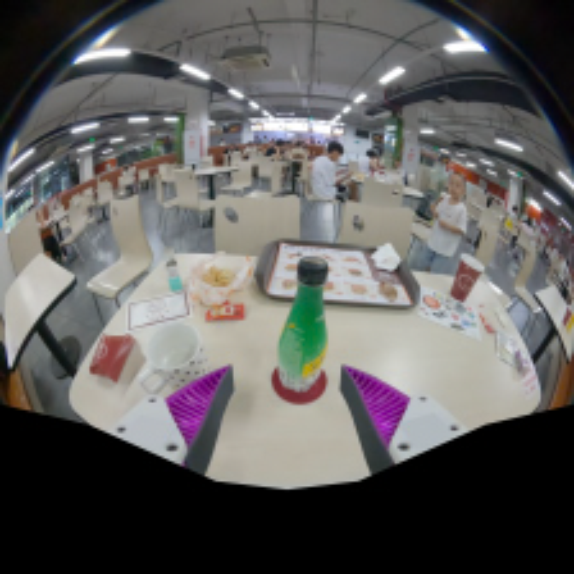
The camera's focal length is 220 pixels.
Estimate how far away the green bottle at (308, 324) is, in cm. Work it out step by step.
Physical size ≈ 4.1 cm
Endpoints: (285, 324), (324, 324)
Size in pixels = 324 - 285 = 39 px
Distance from the camera = focal length * physical size / size in pixels = 220 * 4.1 / 39 = 23.1 cm
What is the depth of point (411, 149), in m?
4.68
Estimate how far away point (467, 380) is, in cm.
30.8
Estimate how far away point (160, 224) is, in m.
2.96
